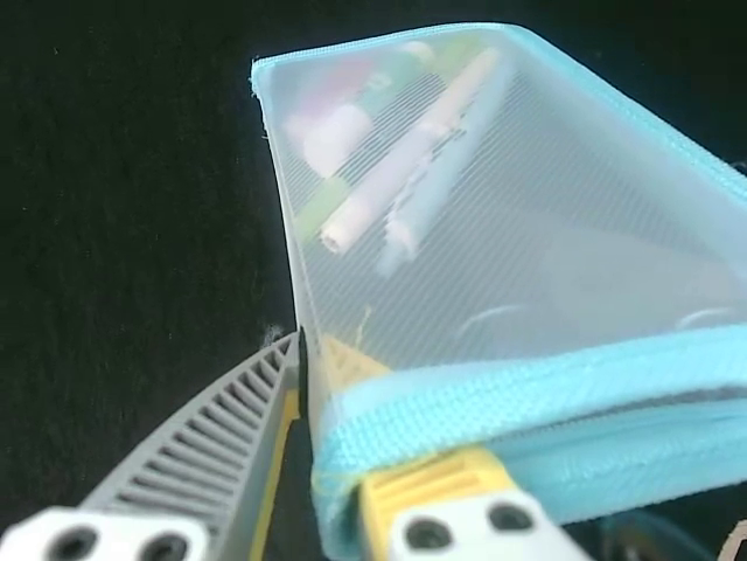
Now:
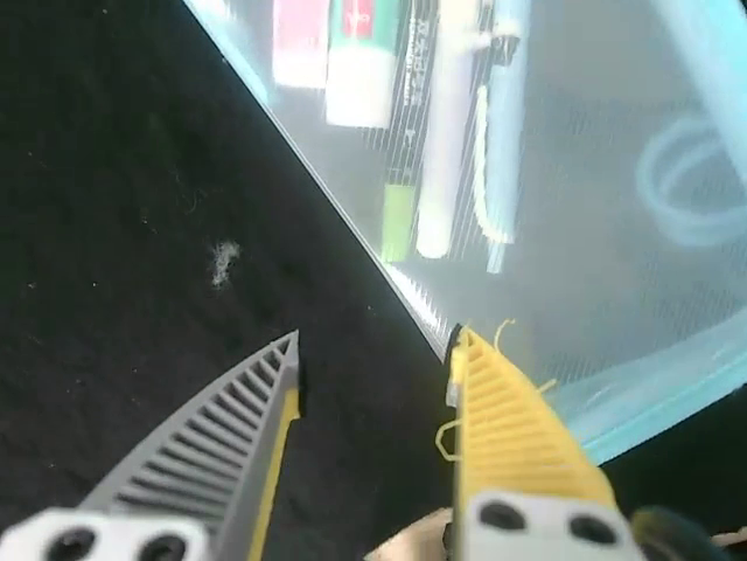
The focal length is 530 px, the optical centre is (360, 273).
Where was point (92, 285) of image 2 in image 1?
[166, 333]
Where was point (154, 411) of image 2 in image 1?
hidden
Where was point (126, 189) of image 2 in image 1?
[215, 271]
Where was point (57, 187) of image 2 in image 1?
[166, 258]
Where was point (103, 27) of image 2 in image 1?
[234, 164]
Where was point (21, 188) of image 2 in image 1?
[139, 253]
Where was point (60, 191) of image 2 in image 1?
[167, 261]
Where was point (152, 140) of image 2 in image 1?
[244, 242]
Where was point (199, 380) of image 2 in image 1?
hidden
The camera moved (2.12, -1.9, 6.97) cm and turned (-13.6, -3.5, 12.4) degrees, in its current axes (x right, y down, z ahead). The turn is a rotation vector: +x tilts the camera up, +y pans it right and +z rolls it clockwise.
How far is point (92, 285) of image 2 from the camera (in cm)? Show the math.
In image 1: (166, 333)
Lens distortion: small
With the camera's turn undone = (166, 333) rotated by (13.6, 3.5, -12.4) degrees = (207, 244)
Disparity in x = 207 - 92 = 115 px
Pixels from centre = 207 - 360 = -153 px
Depth = (focal length · move right - pixels from centre · move ahead) / disparity = (530 · 2.12 - (-153) · 6.97) / 115 = (1123.6 - (-1066.41)) / 115 = 2190.01 / 115 = 19.0 cm
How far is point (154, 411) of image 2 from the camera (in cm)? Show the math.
In image 1: hidden, so can't triangulate
Estimated depth ≈ 20.3 cm
